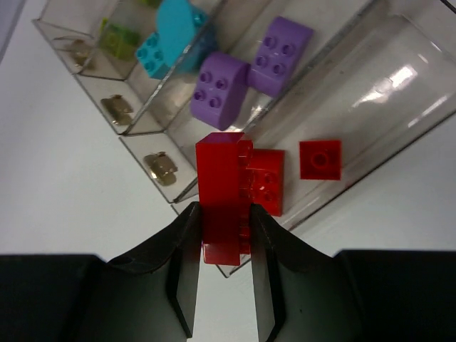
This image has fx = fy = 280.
Which side of the image, left or right, is nearer to the red lego at x=320, y=156?
right
If y coordinates were measured upward from the bottom edge of the photo, which of the red lego at x=320, y=156 or the purple brick at x=287, y=37 would have the smaller y?
the red lego
